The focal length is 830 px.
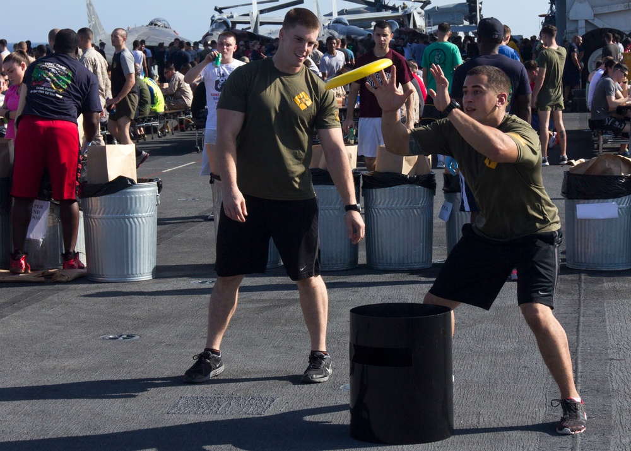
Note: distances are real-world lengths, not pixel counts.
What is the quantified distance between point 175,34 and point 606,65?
120ft

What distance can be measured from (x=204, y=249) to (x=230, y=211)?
4.23 metres

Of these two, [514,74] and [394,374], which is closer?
[394,374]

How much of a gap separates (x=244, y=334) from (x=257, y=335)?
9 cm

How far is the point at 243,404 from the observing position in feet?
14.0

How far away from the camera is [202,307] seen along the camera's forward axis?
623 cm

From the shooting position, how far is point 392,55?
8828mm

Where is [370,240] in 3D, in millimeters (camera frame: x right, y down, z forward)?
(480, 130, 7289)

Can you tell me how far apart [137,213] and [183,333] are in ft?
5.28

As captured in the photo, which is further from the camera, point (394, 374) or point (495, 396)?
point (495, 396)

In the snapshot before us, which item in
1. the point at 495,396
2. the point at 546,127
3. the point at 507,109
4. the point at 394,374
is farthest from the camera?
the point at 546,127

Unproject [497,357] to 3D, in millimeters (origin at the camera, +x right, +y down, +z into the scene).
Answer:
(1080, 784, 4914)

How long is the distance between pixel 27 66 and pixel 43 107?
1.12 m

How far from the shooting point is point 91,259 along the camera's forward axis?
699 cm

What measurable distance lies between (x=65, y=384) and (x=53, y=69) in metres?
3.41

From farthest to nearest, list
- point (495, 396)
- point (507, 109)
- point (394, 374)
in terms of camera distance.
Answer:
point (507, 109)
point (495, 396)
point (394, 374)

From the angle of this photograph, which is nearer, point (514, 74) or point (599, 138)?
point (514, 74)

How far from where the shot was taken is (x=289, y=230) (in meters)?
4.51

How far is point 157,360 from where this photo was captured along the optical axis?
5004mm

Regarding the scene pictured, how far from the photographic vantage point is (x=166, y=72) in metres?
26.4

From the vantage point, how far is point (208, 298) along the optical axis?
647cm

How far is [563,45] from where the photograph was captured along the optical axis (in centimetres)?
2977

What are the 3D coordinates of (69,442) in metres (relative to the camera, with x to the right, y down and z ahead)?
(-1.14, 1.00, 3.83)
